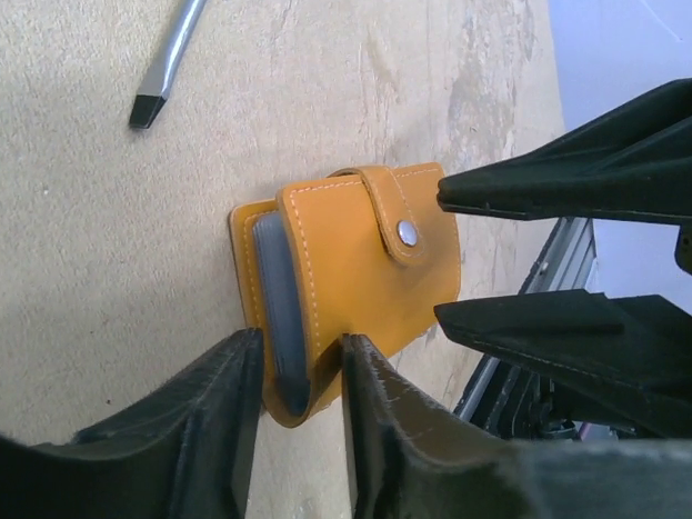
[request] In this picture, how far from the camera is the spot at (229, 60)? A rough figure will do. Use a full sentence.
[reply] In this image, the depth of the spot at (229, 60) is roughly 15 cm.
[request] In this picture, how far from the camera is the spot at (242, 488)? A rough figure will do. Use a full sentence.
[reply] In this image, the depth of the spot at (242, 488) is roughly 13 cm.
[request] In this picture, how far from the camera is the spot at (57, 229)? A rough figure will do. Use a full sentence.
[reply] In this image, the depth of the spot at (57, 229) is roughly 11 cm.
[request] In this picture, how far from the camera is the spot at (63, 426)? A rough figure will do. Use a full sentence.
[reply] In this image, the depth of the spot at (63, 426) is roughly 11 cm.
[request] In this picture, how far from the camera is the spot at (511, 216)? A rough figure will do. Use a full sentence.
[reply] In this image, the depth of the spot at (511, 216) is roughly 13 cm.
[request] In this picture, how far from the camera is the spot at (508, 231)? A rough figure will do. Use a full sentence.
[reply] In this image, the depth of the spot at (508, 231) is roughly 37 cm.
